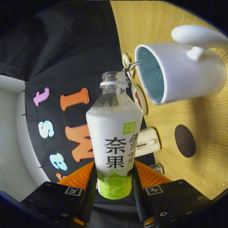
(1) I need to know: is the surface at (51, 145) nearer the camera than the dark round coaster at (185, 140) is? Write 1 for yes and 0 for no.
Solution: 0
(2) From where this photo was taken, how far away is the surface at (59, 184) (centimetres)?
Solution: 6 cm from the camera.
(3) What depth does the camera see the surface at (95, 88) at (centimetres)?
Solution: Somewhere near 82 cm.
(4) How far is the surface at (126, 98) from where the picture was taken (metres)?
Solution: 0.10 m, roughly.
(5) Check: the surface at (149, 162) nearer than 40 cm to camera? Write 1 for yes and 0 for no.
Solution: 0
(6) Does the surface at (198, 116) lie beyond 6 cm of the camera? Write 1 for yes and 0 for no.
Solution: 1
